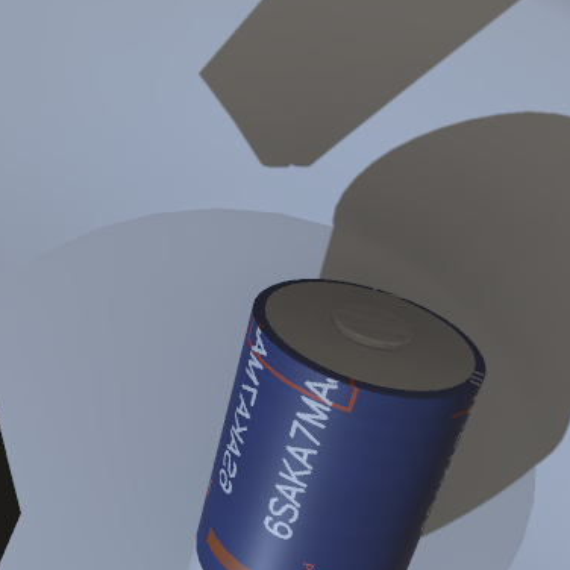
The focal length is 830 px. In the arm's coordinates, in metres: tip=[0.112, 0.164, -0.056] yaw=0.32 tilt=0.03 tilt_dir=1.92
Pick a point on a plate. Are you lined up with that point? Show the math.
Plate: at (131, 247)
Where the gripper would land: (305, 434)
Error right in the image: about -0.026 m
Error up in the image: about 0.015 m
Image right, in the arm's axes = (cos(yaw), sin(yaw)) = (cos(0.32), sin(0.32)) = (0.949, 0.315)
Image up, in the arm's axes = (-sin(yaw), cos(yaw)) = (-0.315, 0.949)
Move = error right * image right + error up * image up = -0.026 * (0.949, 0.315) + 0.015 * (-0.315, 0.949) = (-0.029, 0.006) m
Target = tip + move = (0.112, 0.164) + (-0.029, 0.006) = (0.083, 0.170) m
Length of the move = sqrt((-0.029)^2 + 0.006^2) = 0.030 m
Lined up (within 0.02 m)? 0.030 >= 0.02, so no
